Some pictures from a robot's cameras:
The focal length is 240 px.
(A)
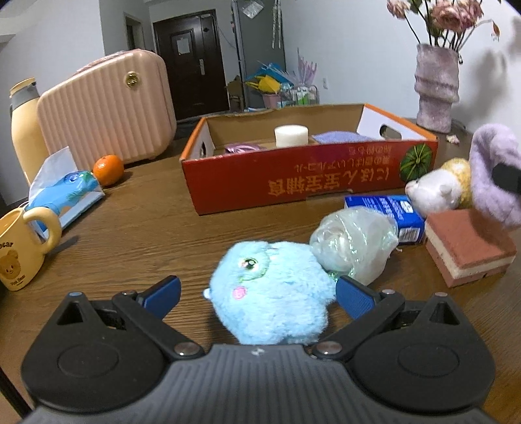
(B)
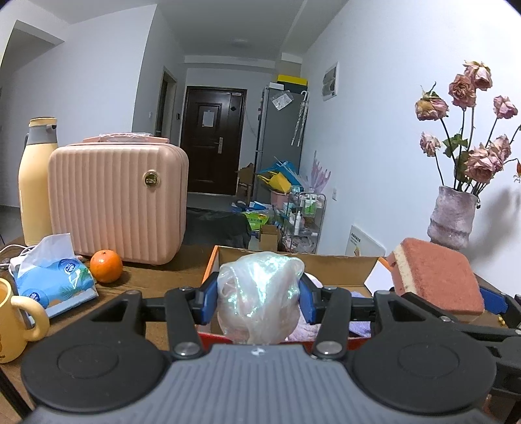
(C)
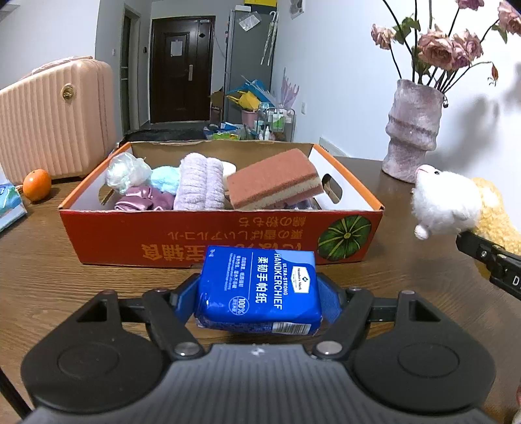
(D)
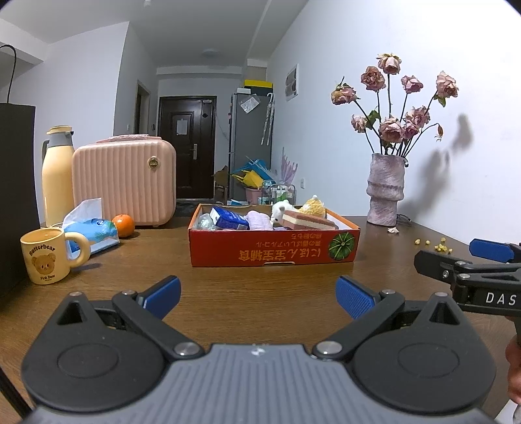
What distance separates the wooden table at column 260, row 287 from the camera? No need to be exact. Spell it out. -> Thirty-seven centimetres
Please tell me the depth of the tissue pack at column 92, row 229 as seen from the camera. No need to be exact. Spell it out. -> Forty-three centimetres
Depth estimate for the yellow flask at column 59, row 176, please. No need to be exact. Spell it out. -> Fifty-two centimetres
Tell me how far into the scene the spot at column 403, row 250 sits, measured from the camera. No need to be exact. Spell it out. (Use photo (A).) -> Twenty centimetres
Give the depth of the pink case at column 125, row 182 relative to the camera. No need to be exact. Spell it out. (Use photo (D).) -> Fifty-seven centimetres
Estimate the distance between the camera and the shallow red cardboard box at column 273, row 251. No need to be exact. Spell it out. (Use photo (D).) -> Forty-four centimetres
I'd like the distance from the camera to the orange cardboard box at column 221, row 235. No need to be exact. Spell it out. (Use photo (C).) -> Twenty-one centimetres
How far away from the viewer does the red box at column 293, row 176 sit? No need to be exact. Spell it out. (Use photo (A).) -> Twenty-six centimetres
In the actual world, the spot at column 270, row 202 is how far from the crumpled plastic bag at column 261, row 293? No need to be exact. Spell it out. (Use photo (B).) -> Two hundred eighty-seven centimetres
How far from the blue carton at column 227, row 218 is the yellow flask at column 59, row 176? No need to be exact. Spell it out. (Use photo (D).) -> Fifty-four centimetres
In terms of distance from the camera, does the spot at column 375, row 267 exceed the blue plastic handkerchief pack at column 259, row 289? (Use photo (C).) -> Yes
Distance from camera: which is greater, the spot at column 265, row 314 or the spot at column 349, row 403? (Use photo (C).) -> The spot at column 265, row 314
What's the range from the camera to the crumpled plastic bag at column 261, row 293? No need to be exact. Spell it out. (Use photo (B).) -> Twelve centimetres
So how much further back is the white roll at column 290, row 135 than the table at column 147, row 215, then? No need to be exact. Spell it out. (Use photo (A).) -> Ten centimetres
